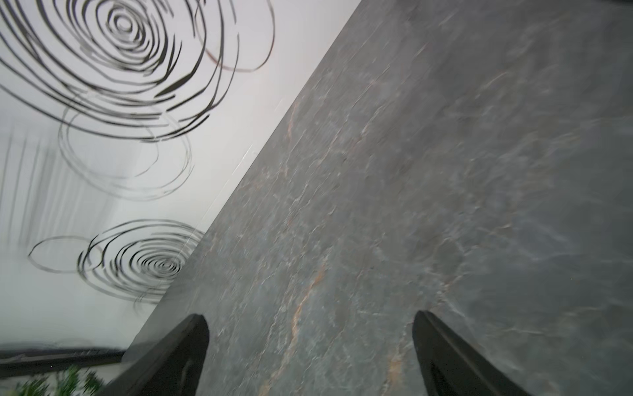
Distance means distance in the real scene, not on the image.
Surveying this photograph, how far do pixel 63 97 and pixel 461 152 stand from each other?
510 millimetres

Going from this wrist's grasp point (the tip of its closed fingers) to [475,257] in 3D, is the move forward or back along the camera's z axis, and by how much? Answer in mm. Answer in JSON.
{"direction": "forward", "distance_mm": 54}

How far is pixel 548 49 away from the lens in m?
0.15

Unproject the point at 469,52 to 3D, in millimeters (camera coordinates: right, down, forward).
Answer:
(139, -117, 192)

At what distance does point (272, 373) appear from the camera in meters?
0.25

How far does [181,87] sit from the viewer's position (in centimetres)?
36.0

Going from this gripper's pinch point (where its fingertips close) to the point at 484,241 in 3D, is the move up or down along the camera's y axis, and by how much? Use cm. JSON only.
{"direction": "up", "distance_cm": 2.3}

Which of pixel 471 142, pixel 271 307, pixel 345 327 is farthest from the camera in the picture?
pixel 271 307

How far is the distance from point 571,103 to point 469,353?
16.6 centimetres

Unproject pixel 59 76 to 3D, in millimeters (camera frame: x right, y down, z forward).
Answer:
(-346, -156, 305)

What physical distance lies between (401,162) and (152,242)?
0.59m

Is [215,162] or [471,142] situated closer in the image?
[471,142]

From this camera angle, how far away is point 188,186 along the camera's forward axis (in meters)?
0.47

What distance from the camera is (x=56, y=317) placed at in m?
0.59

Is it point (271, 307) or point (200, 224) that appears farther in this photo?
point (200, 224)

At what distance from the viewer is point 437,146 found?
189mm

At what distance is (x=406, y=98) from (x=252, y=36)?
0.27 meters

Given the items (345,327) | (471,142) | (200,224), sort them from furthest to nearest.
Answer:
(200,224) > (345,327) > (471,142)

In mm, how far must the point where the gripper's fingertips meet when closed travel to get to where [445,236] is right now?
125

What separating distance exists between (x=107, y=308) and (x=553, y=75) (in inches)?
37.56

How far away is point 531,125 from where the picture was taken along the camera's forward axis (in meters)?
0.15

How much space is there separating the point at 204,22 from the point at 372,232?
1.168 ft

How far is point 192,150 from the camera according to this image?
42.9 centimetres

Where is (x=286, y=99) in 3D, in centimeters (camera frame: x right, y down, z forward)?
(-4.4, -17.3, 42.0)

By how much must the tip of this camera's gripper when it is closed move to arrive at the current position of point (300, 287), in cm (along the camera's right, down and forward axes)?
(-1.2, 4.6, 15.9)

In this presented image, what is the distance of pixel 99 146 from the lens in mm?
376

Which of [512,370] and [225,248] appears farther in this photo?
[225,248]
